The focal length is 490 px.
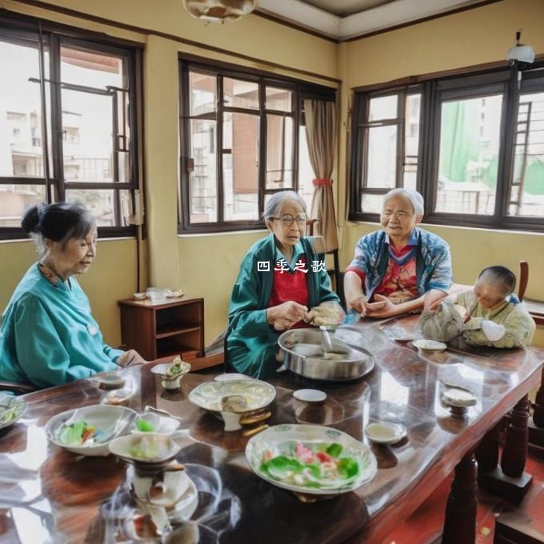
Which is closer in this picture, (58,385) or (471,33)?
(58,385)

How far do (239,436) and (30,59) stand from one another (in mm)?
2971

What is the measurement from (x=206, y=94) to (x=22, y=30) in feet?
4.72

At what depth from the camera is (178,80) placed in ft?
12.3

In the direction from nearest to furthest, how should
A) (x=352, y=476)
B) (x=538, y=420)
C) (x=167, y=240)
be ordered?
(x=352, y=476) < (x=538, y=420) < (x=167, y=240)

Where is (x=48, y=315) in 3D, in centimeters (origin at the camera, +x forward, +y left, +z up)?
(178, 82, -16)

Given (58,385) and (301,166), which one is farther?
(301,166)

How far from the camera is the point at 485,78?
4043 mm

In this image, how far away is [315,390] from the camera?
1499 millimetres

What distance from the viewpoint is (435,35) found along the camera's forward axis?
423 cm

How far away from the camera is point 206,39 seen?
3.86 meters

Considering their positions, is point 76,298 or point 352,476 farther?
point 76,298

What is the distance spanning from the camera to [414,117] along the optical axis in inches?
179

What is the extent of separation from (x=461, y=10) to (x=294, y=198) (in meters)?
2.96

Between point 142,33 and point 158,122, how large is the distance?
0.63 metres

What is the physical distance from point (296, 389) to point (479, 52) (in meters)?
3.62

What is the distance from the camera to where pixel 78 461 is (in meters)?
1.12

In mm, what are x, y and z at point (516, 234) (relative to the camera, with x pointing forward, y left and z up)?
(3885, -1951, 297)

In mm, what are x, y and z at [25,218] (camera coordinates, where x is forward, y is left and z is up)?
(1934, 980, 211)

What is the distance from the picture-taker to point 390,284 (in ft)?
8.75

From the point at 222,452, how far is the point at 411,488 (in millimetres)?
436

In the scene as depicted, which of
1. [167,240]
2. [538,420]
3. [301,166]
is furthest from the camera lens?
[301,166]

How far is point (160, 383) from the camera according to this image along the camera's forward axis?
63.0 inches
